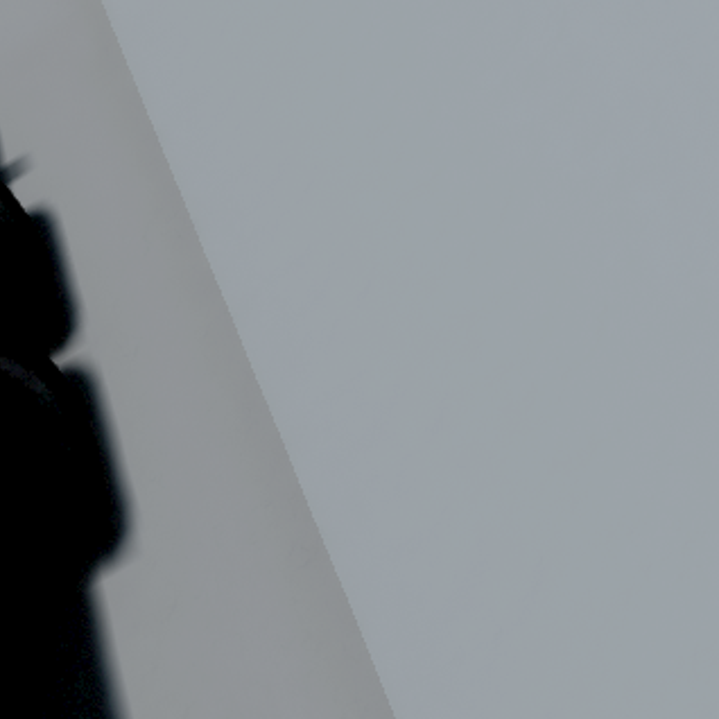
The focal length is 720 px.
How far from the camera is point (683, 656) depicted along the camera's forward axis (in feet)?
7.52

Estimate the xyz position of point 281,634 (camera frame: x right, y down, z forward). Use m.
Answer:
(-0.34, 1.13, 3.09)

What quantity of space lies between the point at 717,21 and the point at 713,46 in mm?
129

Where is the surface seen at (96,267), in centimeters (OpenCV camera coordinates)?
(-158, -55, 412)

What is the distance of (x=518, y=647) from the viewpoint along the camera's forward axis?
7.89ft

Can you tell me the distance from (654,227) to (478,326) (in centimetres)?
72

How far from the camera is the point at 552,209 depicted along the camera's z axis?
2.91 metres

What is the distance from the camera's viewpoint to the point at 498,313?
2816 millimetres

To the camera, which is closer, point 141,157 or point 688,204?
point 688,204

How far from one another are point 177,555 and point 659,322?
2.25m

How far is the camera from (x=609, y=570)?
7.90ft

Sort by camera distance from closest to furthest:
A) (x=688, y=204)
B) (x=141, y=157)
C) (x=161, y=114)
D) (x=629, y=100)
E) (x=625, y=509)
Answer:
(x=625, y=509) < (x=688, y=204) < (x=629, y=100) < (x=161, y=114) < (x=141, y=157)

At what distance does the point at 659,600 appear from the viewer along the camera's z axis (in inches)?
92.4

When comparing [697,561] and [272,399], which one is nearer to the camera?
[697,561]

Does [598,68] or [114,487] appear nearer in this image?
[598,68]

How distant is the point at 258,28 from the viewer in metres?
3.79

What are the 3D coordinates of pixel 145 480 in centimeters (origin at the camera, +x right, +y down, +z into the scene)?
(-107, 59, 353)

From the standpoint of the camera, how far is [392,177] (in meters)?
3.18

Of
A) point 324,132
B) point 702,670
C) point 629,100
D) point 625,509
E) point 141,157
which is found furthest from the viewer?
point 141,157

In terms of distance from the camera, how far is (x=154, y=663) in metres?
3.19

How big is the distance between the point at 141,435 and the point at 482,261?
191cm

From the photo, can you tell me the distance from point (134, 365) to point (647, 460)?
2523mm

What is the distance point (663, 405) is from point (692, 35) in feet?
5.18
